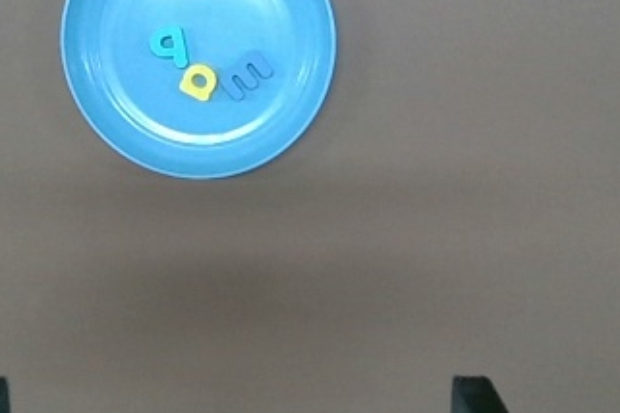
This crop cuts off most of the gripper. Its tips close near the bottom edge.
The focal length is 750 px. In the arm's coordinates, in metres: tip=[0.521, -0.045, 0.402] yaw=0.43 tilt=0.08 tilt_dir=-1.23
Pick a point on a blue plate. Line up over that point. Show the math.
Blue plate: at (199, 20)
Where the gripper would land: (270, 103)
Offset right in the picture ≈ -0.050 m
Offset up in the picture ≈ 0.063 m
Picture right, in the arm's axes = (cos(yaw), sin(yaw)) = (cos(0.43), sin(0.43)) = (0.909, 0.417)
Picture up, in the arm's axes = (-sin(yaw), cos(yaw)) = (-0.417, 0.909)
Move = offset right × picture right + offset up × picture up = -0.050 × (0.909, 0.417) + 0.063 × (-0.417, 0.909) = (-0.072, 0.036) m
Target = tip + move = (0.521, -0.045) + (-0.072, 0.036) = (0.449, -0.009) m
Length of the move = √((-0.072)² + 0.036²) = 0.080 m
Lined up already (within 0.02 m)? 0.080 ≥ 0.02, so no
